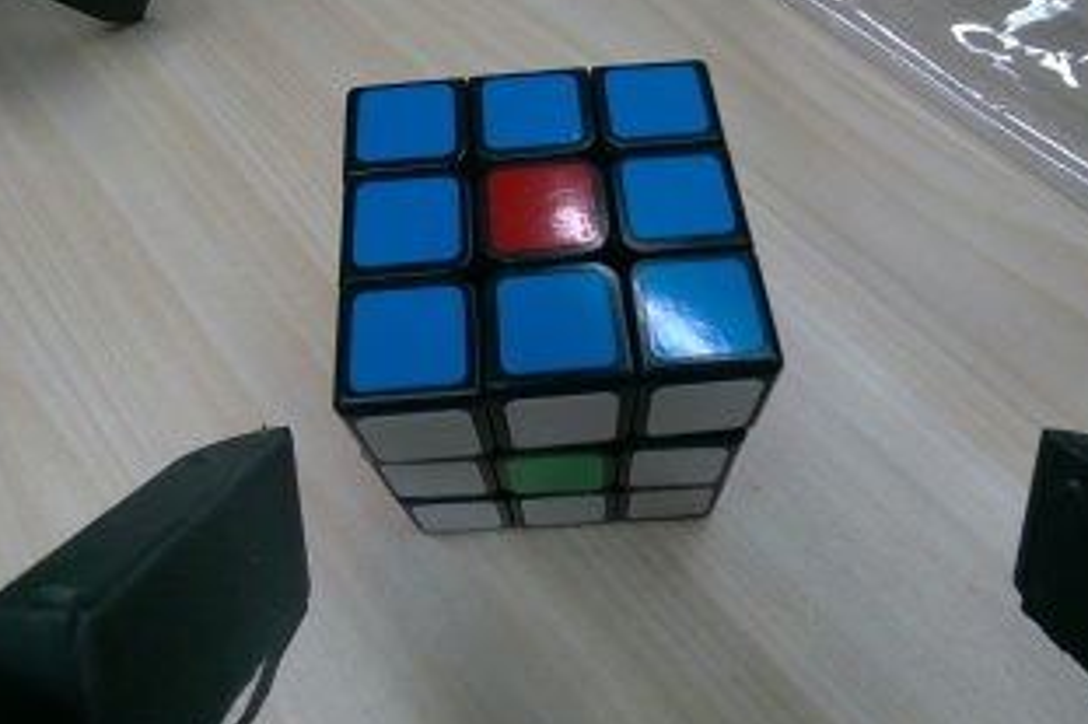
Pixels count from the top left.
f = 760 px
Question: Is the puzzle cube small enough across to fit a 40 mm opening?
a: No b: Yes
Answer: a

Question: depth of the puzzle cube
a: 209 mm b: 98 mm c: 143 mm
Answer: b

